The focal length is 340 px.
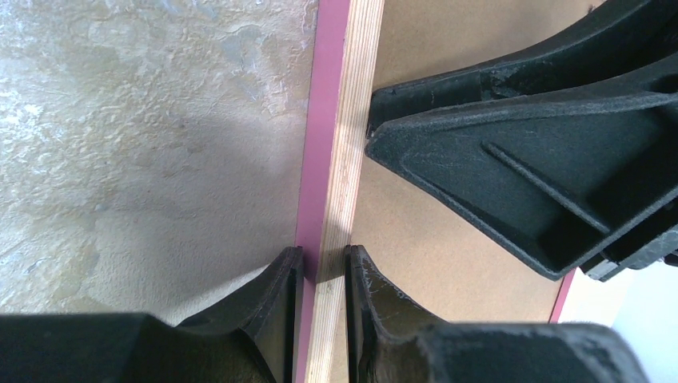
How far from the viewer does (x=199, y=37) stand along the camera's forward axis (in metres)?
0.108

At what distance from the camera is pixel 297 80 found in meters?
0.132

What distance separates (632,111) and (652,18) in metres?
0.049

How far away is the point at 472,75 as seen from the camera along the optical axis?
0.428ft

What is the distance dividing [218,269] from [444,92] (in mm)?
113

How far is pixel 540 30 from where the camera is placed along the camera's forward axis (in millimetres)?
209

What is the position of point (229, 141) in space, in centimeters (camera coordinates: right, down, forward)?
(-4.1, -1.9, 12.4)

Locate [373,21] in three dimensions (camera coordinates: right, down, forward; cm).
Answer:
(1.1, -6.4, 12.6)

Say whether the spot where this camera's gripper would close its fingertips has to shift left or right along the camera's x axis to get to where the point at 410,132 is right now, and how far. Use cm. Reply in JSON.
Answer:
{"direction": "right", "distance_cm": 2.9}

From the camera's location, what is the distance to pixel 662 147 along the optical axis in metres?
0.097

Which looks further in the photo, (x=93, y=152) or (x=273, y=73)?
(x=273, y=73)

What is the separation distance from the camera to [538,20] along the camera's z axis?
8.10 inches

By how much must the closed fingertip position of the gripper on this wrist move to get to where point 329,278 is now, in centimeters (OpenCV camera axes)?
(0.1, 1.2, 0.5)

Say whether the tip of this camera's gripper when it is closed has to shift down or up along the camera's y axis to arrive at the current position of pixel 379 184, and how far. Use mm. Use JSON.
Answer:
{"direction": "up", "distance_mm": 30}

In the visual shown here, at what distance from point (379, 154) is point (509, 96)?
2.33 inches

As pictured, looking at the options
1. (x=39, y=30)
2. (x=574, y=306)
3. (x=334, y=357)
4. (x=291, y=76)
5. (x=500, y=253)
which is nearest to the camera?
(x=39, y=30)

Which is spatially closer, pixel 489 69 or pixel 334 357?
pixel 489 69

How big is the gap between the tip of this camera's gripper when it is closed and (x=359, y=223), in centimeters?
2.8

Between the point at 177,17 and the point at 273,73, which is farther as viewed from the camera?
the point at 273,73

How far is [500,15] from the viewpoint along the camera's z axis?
0.185 m

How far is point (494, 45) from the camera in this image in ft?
0.625

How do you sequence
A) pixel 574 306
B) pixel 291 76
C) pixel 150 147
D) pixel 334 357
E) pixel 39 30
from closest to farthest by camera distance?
pixel 39 30
pixel 150 147
pixel 291 76
pixel 334 357
pixel 574 306

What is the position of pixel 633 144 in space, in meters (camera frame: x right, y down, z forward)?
(0.086, -0.015, 0.101)

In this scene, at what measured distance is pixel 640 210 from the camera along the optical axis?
0.324 ft

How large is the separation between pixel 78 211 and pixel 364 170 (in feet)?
0.352

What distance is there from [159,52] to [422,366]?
11.3cm

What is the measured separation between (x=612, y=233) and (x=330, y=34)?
114 mm
